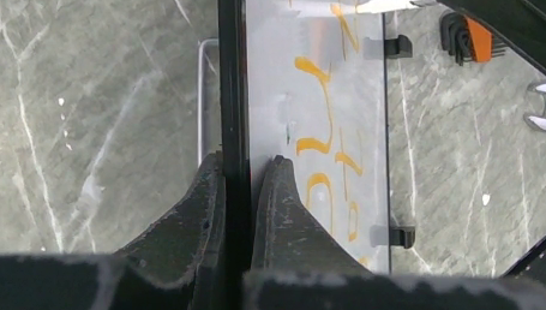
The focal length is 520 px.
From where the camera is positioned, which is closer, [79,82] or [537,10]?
[537,10]

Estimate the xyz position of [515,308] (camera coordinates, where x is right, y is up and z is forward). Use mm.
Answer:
(16, -10, 35)

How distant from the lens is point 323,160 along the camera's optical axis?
7.49 inches

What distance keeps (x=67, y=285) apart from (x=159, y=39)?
13.27 inches

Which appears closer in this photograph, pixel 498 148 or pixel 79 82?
pixel 79 82

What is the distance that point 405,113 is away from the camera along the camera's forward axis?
43.6 cm

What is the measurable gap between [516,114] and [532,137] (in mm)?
30

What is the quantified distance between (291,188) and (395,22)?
34.6 centimetres

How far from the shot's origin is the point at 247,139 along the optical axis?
0.13 metres

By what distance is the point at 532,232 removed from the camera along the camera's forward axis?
1.649ft

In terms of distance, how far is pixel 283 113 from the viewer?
5.90 inches

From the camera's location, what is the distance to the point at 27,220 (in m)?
0.33

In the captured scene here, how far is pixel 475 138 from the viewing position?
0.47 metres

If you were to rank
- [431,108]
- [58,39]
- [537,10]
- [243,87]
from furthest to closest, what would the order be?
[431,108] → [58,39] → [537,10] → [243,87]

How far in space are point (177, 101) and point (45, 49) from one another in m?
0.09

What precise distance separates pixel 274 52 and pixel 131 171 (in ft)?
0.77

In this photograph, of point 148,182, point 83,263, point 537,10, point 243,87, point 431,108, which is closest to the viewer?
point 83,263

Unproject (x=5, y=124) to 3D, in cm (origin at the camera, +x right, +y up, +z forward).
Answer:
(-16.7, 1.9, 32.2)

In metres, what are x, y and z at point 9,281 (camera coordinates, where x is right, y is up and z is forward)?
(-0.018, -0.008, 0.035)

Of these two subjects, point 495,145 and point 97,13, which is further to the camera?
point 495,145

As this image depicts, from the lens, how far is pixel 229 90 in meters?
0.12

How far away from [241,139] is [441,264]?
0.39 m

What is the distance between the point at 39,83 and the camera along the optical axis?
1.074ft
